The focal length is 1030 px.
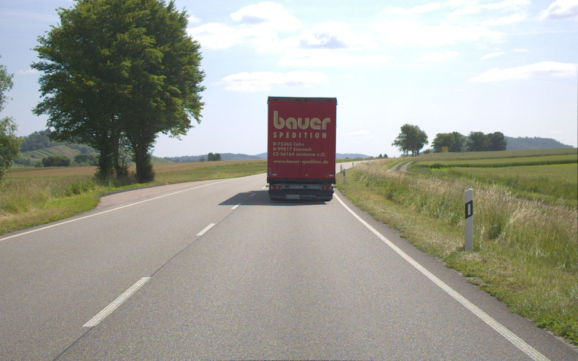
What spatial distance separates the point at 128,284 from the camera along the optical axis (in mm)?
13003

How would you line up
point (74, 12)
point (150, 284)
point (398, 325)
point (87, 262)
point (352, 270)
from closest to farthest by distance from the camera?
1. point (398, 325)
2. point (150, 284)
3. point (352, 270)
4. point (87, 262)
5. point (74, 12)

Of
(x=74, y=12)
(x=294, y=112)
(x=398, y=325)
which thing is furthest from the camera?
(x=74, y=12)

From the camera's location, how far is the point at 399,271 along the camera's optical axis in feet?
48.7

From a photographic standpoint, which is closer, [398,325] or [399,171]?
[398,325]

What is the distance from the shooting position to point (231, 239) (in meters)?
20.2

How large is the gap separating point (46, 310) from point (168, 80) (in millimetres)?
55224

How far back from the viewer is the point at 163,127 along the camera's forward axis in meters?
70.4

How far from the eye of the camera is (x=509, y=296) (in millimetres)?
11855

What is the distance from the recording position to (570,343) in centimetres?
897

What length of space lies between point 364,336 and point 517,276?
546cm

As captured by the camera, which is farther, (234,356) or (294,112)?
(294,112)

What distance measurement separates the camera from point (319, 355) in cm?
823

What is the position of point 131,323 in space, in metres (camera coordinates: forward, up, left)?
(9.86, -1.39, 1.49)

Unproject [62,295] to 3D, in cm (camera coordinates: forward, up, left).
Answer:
(1182, -136, 258)

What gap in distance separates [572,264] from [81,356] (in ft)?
33.8

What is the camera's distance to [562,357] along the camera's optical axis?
833 centimetres

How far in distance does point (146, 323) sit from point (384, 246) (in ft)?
32.8

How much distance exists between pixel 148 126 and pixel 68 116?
7.72 metres

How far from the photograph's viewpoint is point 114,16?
66.0 meters

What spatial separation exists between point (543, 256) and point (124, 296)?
9.01 metres

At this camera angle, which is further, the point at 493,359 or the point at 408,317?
the point at 408,317

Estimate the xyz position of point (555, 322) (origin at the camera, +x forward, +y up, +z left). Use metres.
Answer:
(9.87, -1.39, -2.57)
